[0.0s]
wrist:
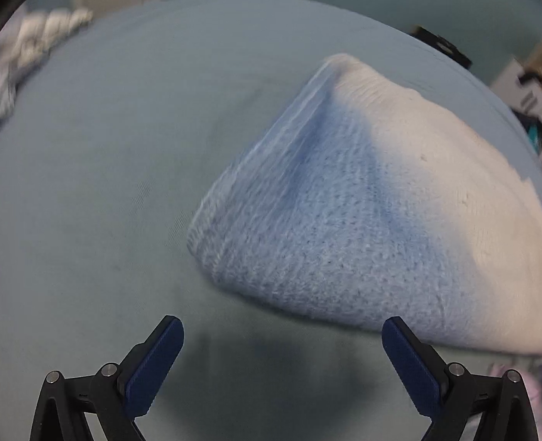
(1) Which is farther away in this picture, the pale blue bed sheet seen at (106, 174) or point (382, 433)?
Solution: The pale blue bed sheet seen at (106, 174).
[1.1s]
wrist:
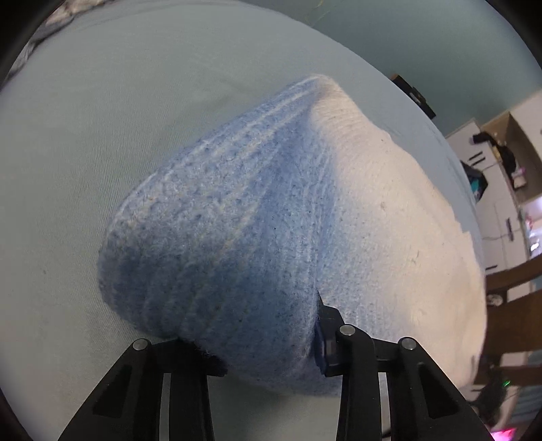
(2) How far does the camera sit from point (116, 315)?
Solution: 7.7 centimetres.
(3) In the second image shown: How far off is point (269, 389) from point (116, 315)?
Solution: 9.3 centimetres.
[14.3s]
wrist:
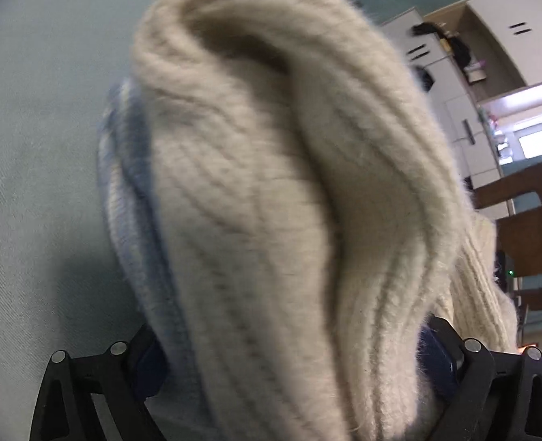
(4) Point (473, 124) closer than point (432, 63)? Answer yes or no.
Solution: Yes.
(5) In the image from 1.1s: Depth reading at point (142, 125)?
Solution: 10.4 centimetres.
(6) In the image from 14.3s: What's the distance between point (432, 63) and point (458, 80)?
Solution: 23.5 centimetres.
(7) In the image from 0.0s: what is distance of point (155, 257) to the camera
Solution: 12.5 centimetres.
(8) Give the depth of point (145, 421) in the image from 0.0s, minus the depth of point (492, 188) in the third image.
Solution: -47.9 centimetres.
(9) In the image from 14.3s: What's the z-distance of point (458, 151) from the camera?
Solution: 102.0 centimetres.
